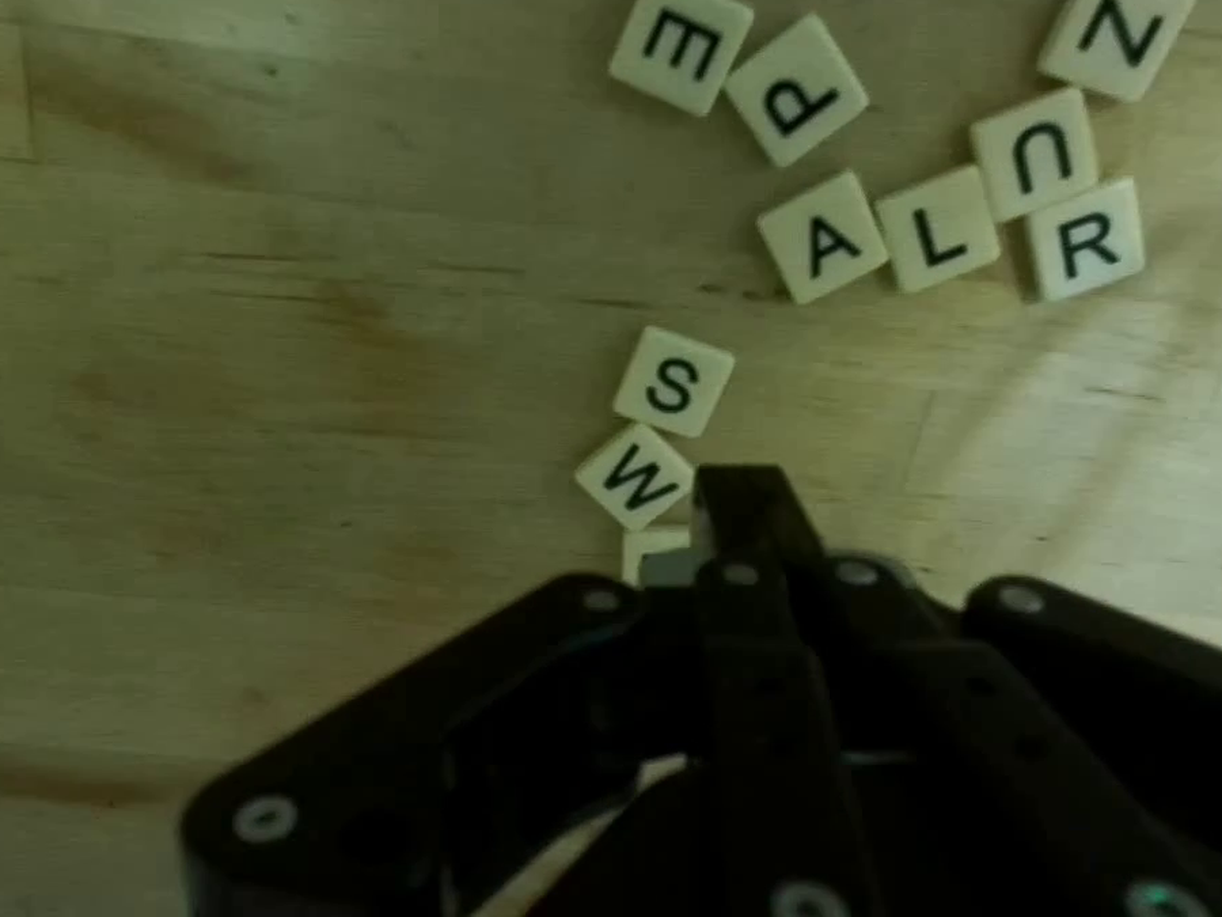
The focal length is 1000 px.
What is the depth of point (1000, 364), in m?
0.196
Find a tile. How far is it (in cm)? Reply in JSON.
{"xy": [689, 25], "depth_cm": 16.4}
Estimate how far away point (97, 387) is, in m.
0.197
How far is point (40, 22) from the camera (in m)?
0.168
